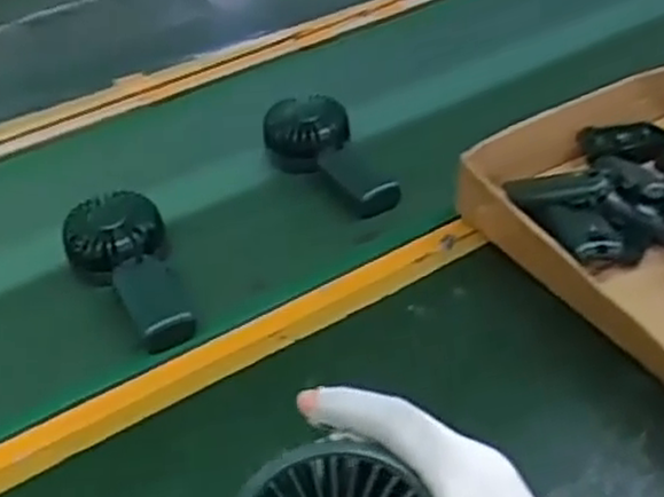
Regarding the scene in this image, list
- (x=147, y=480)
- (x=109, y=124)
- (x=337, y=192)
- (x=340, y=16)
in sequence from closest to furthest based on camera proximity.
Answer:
(x=147, y=480)
(x=337, y=192)
(x=109, y=124)
(x=340, y=16)

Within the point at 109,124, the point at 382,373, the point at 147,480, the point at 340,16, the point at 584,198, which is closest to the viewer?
the point at 147,480

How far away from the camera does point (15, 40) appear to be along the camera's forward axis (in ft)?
3.756

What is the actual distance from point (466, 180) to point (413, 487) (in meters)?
0.394

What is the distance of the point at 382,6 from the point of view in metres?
1.082

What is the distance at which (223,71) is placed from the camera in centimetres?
97.2

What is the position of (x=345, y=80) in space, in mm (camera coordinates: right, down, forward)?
(16, -193, 950)

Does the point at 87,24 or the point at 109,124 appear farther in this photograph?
the point at 87,24

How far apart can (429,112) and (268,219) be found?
24.5 centimetres

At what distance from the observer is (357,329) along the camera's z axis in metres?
0.612

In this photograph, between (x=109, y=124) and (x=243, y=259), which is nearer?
(x=243, y=259)

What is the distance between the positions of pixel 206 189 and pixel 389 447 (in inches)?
19.58

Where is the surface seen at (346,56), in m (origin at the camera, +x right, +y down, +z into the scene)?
(0.018, -0.231, 0.993)

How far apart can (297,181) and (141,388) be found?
28.2 centimetres

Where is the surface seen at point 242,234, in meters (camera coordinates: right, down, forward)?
(-0.080, -0.013, 0.736)

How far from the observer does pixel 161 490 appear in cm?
52.2

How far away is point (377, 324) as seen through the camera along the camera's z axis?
0.616m

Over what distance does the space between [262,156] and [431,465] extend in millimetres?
553

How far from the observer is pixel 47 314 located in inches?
28.39

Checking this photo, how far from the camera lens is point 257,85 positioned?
3.116ft

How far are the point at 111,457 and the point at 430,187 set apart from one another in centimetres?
38.1

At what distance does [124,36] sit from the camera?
3.815 ft

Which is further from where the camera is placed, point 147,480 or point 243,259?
point 243,259
